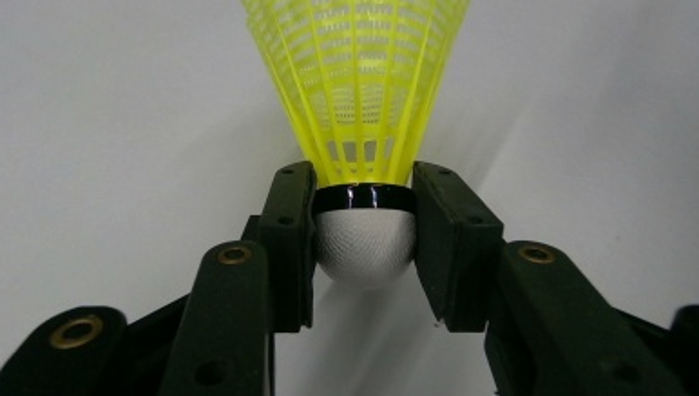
Question: What's the depth to point 118,154 in cm?
Answer: 14.7cm

Question: Distance from point 118,154 to point 176,207 in cm?
Answer: 3.5cm

Question: From this vantage point, how far off is point 386,268 in cm?
Answer: 8.6cm

